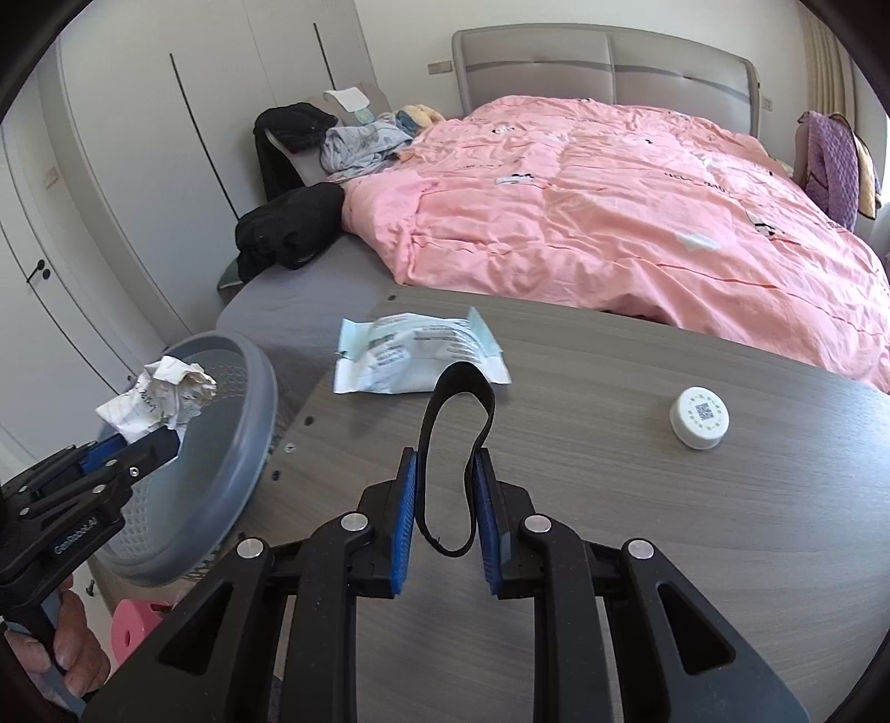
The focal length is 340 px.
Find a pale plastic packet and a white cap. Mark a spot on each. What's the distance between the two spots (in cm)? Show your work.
Pale plastic packet: at (390, 355), depth ≈ 20.4 cm
White cap: at (700, 417), depth ≈ 15.9 cm
Difference in the image plane ≈ 18.6 cm
Depth difference = 20.4 - 15.9 = 4.5 cm
Total distance = √(difference in the image plane² + depth difference²) = √(18.6² + 4.5²) = 19.1 cm
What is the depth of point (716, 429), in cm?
15.2
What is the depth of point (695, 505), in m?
0.14
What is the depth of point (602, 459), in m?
0.17
